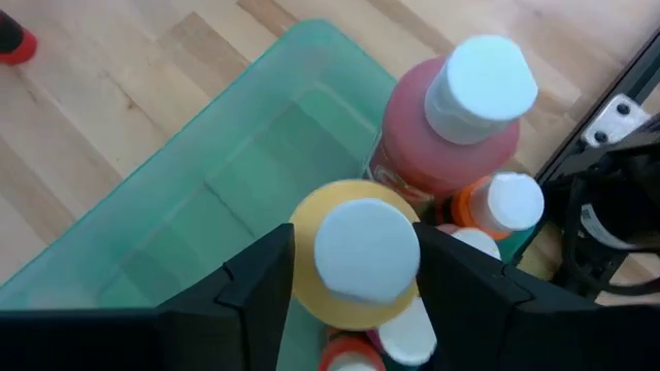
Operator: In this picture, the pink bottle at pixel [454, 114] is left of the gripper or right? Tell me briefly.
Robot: Right, that's it.
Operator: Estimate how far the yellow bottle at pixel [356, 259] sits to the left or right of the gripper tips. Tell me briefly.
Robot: About 0.003 meters to the left.
